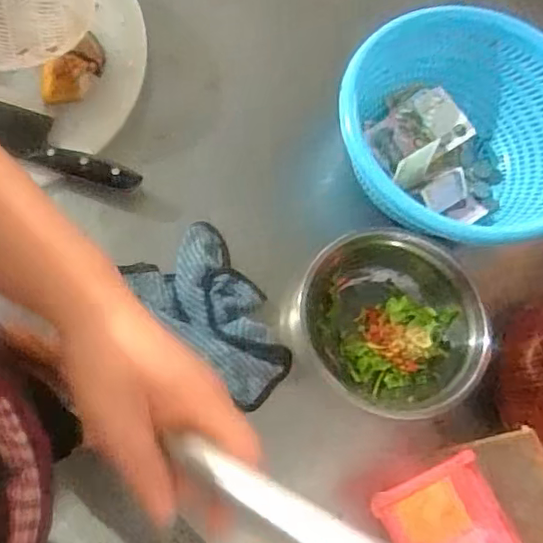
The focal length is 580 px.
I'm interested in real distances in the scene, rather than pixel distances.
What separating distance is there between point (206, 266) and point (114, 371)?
32.8 cm

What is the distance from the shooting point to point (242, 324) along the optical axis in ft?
1.97

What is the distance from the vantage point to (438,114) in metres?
0.72

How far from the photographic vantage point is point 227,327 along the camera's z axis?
59.4 centimetres

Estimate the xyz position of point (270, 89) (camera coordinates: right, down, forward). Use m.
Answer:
(-0.010, -0.232, 0.750)

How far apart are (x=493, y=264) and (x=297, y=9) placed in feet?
1.37

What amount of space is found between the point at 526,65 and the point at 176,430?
608 millimetres

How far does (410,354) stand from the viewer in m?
0.63

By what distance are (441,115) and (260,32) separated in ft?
0.81

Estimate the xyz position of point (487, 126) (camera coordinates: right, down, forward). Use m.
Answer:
(0.245, -0.174, 0.759)

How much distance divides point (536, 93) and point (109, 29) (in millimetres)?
498

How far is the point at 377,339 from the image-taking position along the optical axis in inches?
25.26

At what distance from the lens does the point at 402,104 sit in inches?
28.05

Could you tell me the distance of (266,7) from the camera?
766 millimetres

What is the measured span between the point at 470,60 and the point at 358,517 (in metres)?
0.51

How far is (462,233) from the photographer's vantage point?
0.60 meters

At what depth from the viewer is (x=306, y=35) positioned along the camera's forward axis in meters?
0.77

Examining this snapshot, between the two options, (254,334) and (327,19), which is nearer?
(254,334)

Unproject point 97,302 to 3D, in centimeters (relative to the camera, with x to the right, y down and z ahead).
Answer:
(-9.5, 1.7, 29.7)
